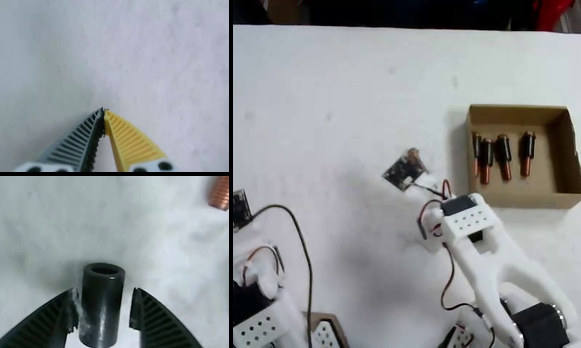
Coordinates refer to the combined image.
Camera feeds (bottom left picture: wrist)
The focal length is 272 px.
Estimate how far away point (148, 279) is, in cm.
13.2
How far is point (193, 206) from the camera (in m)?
0.12
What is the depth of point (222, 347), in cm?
14.3
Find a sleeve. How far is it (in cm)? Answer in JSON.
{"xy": [103, 308], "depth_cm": 12.0}
